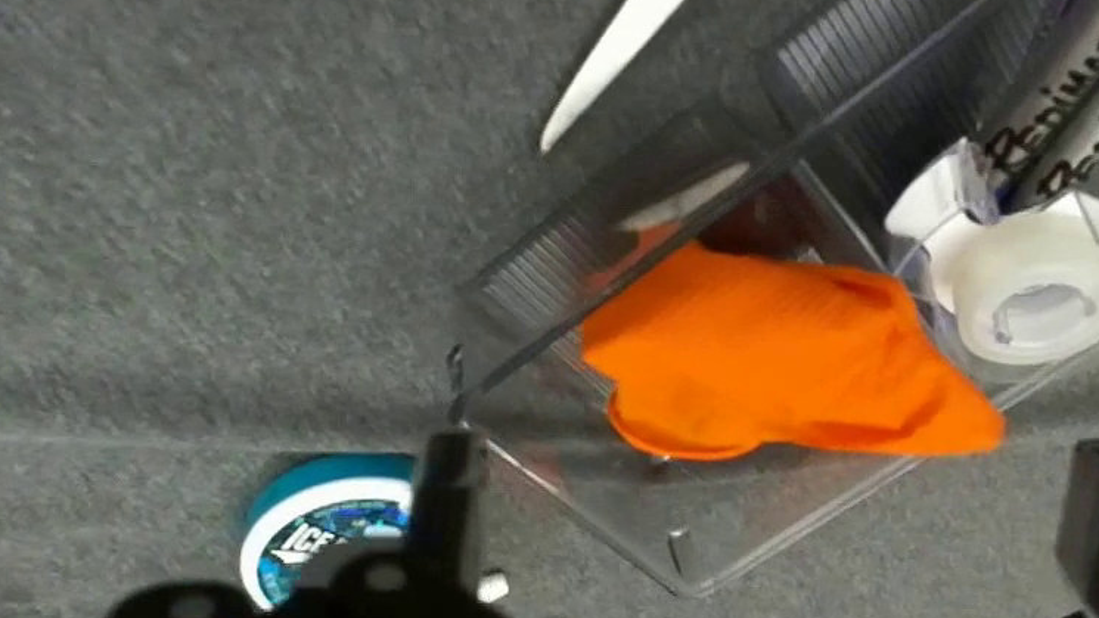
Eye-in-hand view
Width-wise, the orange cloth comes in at 2.0 in.
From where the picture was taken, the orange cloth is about 10.7 in away.
